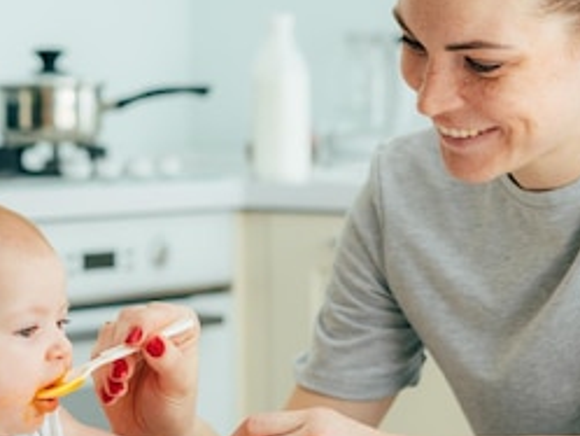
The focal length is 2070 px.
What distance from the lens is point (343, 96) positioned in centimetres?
425

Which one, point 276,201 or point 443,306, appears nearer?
point 443,306

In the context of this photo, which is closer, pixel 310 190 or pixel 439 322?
pixel 439 322

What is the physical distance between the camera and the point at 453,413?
3454 mm

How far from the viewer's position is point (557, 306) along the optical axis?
1806 millimetres

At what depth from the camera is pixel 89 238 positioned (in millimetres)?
3328

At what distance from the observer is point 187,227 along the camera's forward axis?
3542mm

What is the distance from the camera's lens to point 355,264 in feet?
6.42

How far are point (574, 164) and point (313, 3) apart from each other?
8.29 ft

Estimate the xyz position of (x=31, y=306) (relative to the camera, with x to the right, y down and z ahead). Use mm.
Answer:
(-186, 64, 1491)

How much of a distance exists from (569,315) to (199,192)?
180cm

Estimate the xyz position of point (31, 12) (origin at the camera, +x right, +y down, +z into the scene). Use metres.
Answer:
(-0.51, -0.41, 4.13)

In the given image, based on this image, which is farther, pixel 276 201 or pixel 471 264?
pixel 276 201

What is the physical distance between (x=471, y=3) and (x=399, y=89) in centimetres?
249

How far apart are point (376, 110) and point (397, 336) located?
2.25 metres

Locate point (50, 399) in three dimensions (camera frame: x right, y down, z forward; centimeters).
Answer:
(-17, 13, 150)

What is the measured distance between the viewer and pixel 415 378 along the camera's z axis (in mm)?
1997

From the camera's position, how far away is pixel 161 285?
3476mm

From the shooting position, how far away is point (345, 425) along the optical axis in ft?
5.00

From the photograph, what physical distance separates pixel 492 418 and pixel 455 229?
175 mm

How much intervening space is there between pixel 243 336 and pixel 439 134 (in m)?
1.96
